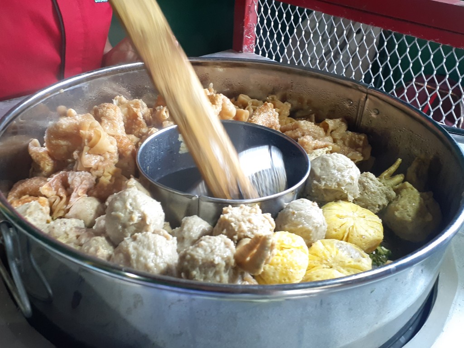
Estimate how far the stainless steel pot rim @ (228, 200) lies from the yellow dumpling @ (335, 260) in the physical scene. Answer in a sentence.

They're about 10.0 cm apart.

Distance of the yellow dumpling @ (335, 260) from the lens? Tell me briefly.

About 53.0 cm.

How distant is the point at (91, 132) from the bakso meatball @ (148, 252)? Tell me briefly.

About 18.2 cm apart.

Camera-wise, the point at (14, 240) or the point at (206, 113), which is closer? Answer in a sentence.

The nearer one is the point at (14, 240).

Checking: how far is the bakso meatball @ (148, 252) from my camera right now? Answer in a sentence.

I'd say 47.5 cm.

